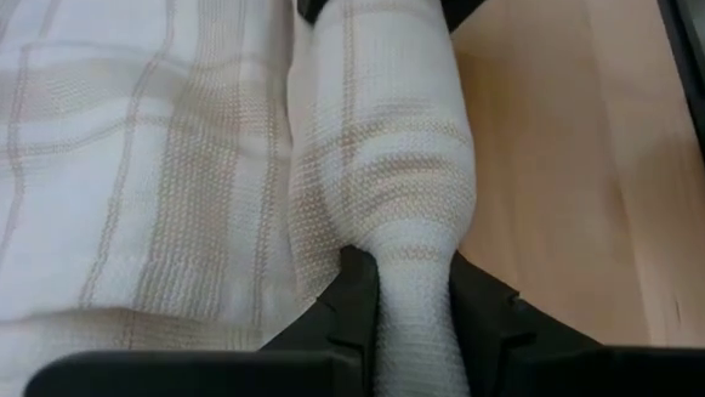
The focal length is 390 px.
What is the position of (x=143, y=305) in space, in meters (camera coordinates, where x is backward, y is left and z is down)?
(-0.097, 0.051, 0.026)

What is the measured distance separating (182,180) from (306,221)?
0.122 ft

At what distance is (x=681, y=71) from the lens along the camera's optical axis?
17.3 cm

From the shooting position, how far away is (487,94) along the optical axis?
0.15 meters

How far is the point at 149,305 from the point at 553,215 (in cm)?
12.9

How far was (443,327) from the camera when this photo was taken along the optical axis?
7.8 centimetres

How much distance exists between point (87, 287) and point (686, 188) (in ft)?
0.67

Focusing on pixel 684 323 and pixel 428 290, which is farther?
pixel 684 323

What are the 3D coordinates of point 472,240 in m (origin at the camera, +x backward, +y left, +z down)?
(-0.129, -0.040, 0.014)

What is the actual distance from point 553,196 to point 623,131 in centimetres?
4.8

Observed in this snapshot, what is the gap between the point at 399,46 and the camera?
0.10m

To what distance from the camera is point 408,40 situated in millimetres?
106

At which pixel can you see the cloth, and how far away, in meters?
[391, 163], 0.095 meters

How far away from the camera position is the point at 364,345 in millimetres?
60

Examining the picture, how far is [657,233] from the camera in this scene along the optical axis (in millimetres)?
139

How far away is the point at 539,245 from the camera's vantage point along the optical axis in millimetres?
131

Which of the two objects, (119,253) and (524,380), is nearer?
(524,380)

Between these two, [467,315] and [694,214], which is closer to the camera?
[467,315]
